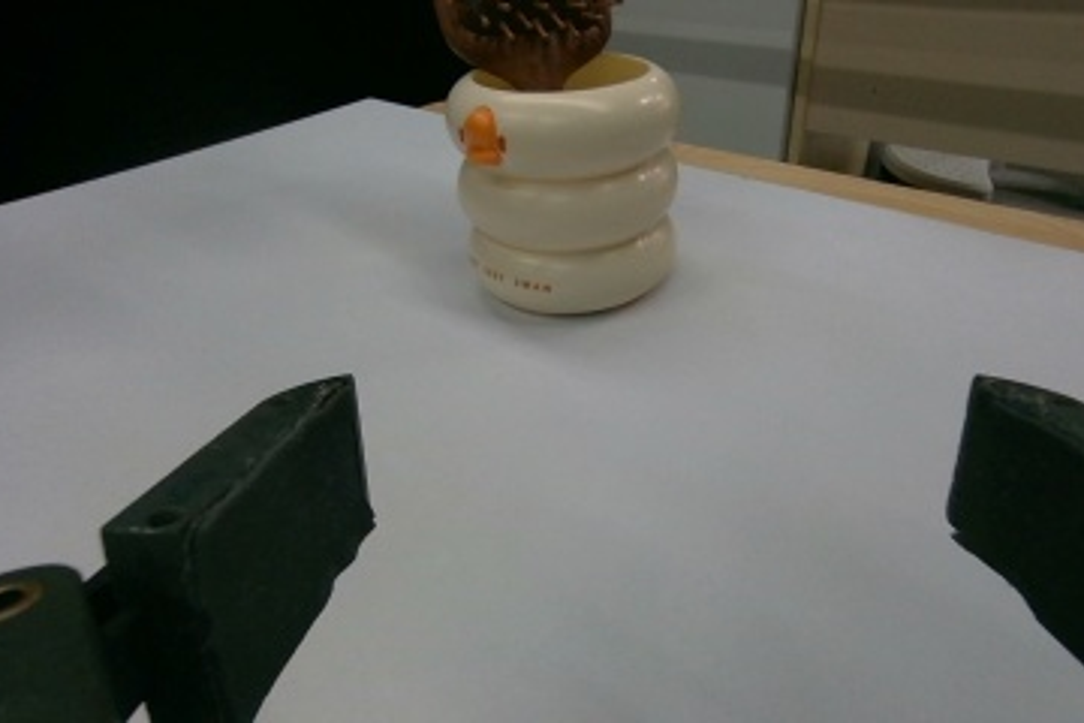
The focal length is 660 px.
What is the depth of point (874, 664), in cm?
16.8
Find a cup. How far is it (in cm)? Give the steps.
Position in the image: (570, 182)
Endpoints: (560, 92), (590, 310)
Size in pixels = √((590 − 560)² + (310 − 92)²) = 220 px
Real size ≈ 9.3 cm
Depth = focal length × real size ÷ size in pixels = 660 × 9.3 ÷ 220 = 27.9 cm
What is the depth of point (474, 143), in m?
0.256
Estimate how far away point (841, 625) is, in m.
0.177
